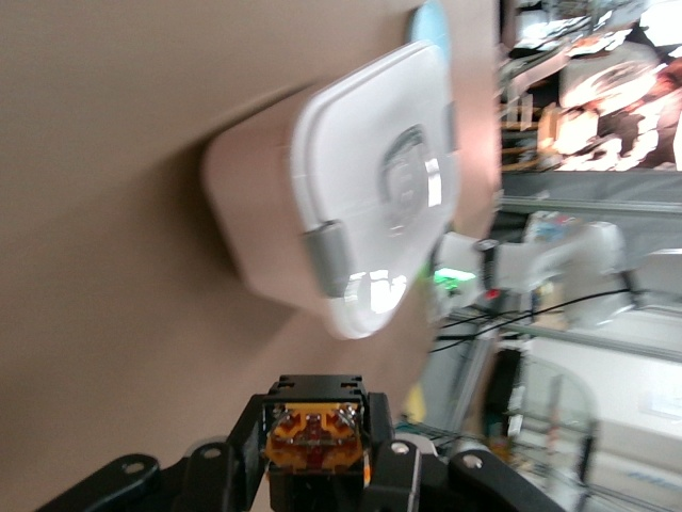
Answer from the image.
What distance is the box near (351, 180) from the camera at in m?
It's roughly 0.357 meters from the lens.
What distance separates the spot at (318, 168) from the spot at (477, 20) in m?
roughly 1.032 meters
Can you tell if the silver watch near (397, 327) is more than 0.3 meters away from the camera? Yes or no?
I don't see any silver watch in this image.
